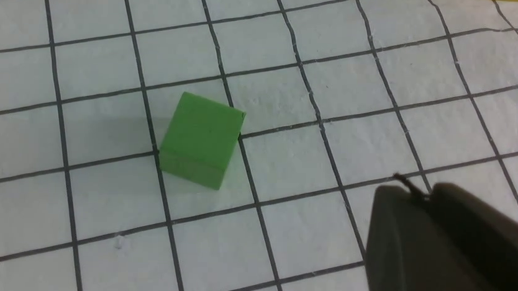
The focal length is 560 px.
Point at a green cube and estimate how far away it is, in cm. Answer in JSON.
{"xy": [204, 129], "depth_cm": 28.2}
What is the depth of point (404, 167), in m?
0.316
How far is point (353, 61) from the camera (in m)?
0.346
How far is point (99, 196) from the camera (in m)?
0.297
